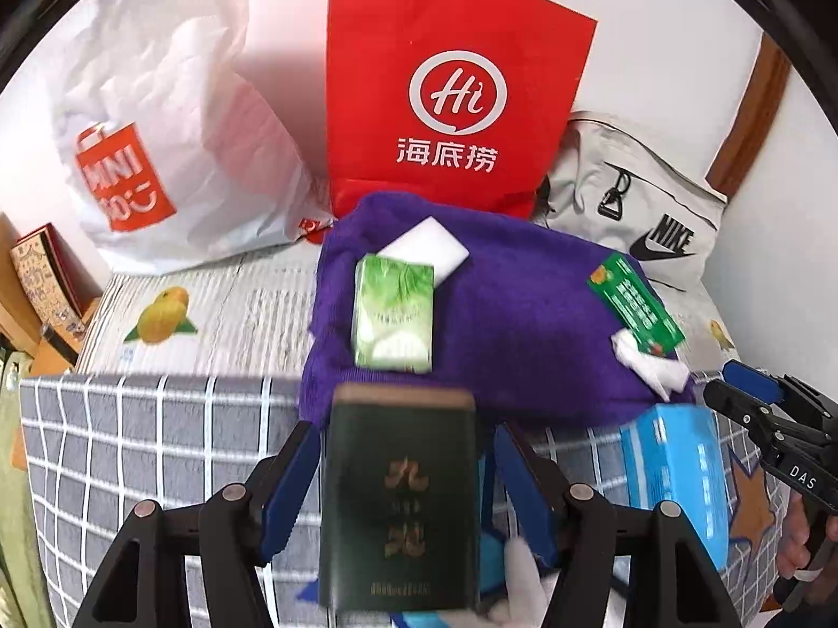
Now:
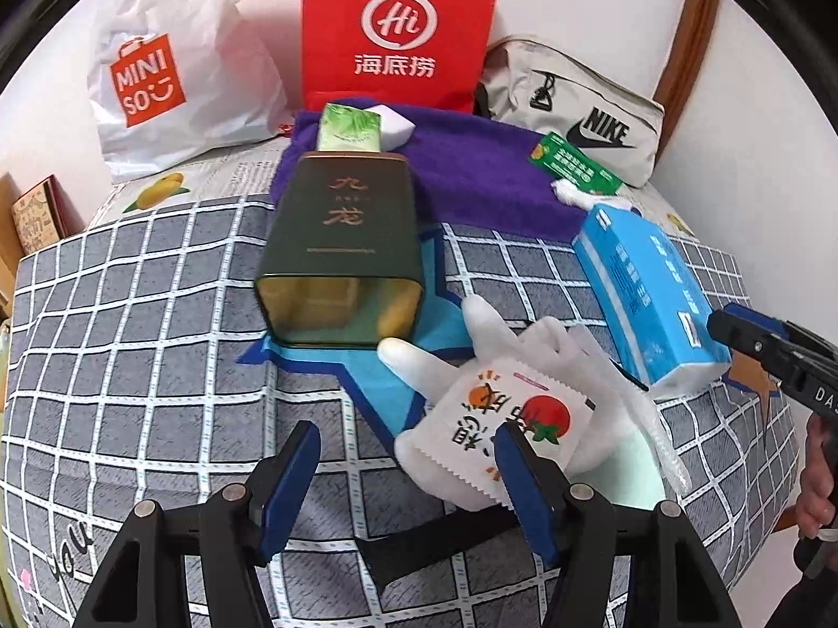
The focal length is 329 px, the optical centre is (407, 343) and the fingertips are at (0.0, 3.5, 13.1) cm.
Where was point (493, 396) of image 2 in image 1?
out of view
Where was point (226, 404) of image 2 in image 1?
out of view
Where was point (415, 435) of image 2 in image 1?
out of view
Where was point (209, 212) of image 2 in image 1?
[228, 405]
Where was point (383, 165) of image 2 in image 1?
[442, 419]
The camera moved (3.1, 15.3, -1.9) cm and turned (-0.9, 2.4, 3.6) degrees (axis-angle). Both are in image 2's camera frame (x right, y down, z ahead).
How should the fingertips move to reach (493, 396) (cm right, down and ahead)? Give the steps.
Match in image 1: out of view, so can't triangulate
Depth by eye: about 14.2 cm
Right of the camera: about 3.9 cm
Down from the camera: about 2.4 cm
Offset = (right, down, depth) - fingertips = (3.9, 2.4, 14.2) - (0.0, 3.5, 13.1) = (3.9, -1.1, 1.1) cm
If I closed now, would that point be between the fingertips? maybe
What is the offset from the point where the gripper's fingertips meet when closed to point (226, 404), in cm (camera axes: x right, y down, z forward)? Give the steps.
Match in image 1: out of view, so can't triangulate
Depth by eye: about 15.7 cm
Right of the camera: about -9.8 cm
Down from the camera: about 3.3 cm
Offset = (right, down, depth) - fingertips = (-9.8, 3.3, 15.7) - (0.0, 3.5, 13.1) = (-9.8, -0.2, 2.6) cm
If I closed now, would that point be between the fingertips? no
